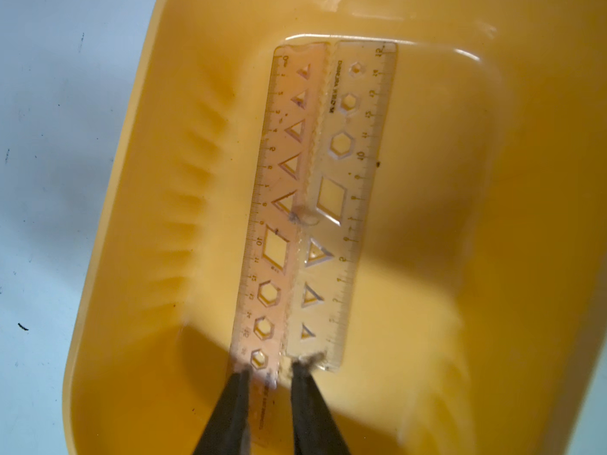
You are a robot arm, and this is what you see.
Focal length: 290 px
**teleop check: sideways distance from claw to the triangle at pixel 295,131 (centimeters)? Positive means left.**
-1.5

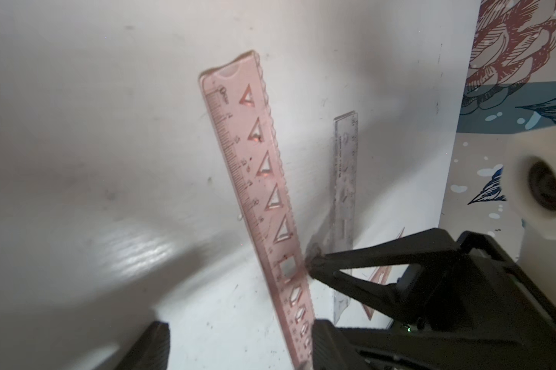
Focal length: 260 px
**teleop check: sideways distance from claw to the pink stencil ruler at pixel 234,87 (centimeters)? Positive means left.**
0.3

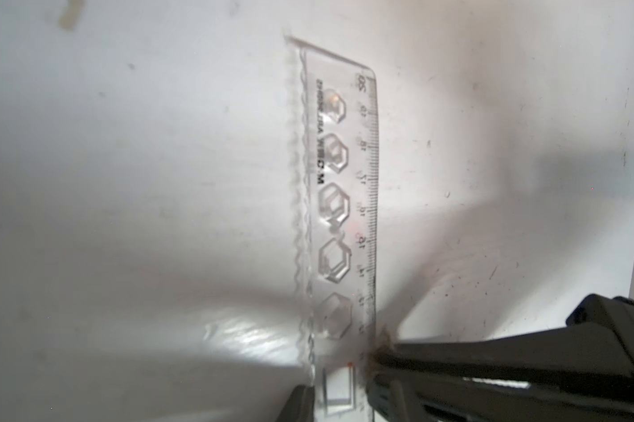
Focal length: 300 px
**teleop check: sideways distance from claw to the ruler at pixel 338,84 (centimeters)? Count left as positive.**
0.4

